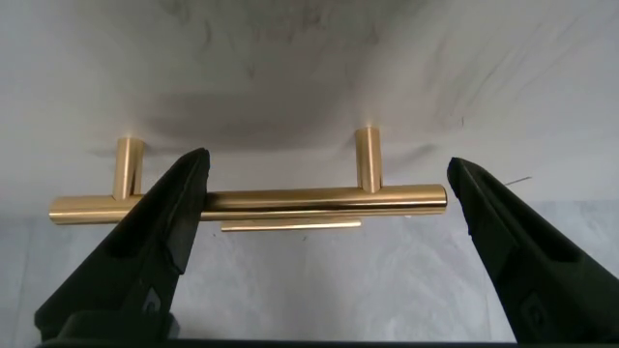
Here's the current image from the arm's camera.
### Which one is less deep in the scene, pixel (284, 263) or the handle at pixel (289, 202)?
The handle at pixel (289, 202) is closer.

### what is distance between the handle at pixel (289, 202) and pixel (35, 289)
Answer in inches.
Roughly 24.3 inches.

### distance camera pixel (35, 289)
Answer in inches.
Looks like 20.4 inches.

